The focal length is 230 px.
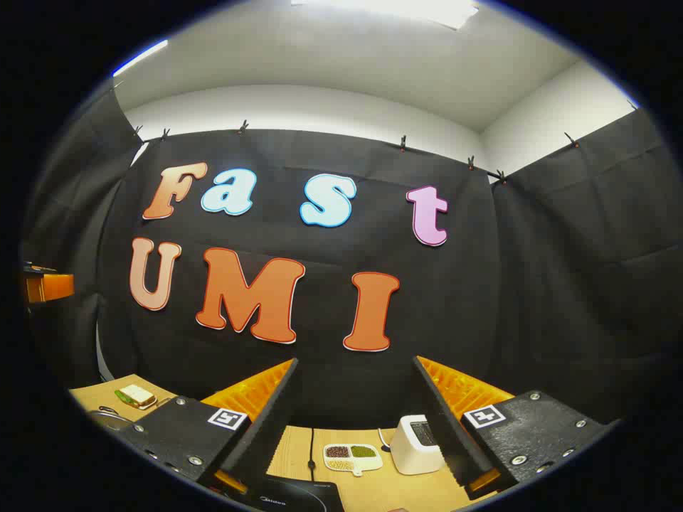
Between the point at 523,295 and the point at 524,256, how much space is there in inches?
7.38

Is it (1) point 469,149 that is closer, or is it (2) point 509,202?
(2) point 509,202

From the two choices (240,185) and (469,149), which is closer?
(240,185)

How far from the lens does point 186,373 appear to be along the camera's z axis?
0.578 m

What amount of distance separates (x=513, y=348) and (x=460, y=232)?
1.928 feet

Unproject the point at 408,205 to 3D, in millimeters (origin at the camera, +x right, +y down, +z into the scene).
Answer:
(254, -224, 831)

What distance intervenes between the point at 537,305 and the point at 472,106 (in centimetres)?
223.3

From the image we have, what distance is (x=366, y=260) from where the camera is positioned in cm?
74.9

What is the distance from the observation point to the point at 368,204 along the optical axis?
0.815 meters

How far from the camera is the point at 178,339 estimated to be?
23.64 inches

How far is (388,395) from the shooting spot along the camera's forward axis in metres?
0.650

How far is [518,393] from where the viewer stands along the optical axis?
0.510 m

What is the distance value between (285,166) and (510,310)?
1128 millimetres

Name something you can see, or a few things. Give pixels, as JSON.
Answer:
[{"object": "cooktop", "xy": [296, 498]}, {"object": "cable", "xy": [311, 448]}, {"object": "white appliance", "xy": [413, 444]}]

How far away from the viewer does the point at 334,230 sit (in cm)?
76.6

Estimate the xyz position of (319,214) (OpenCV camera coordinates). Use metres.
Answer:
(-0.079, -0.164, 0.777)

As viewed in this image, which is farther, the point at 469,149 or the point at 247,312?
the point at 469,149

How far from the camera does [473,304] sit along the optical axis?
0.756m
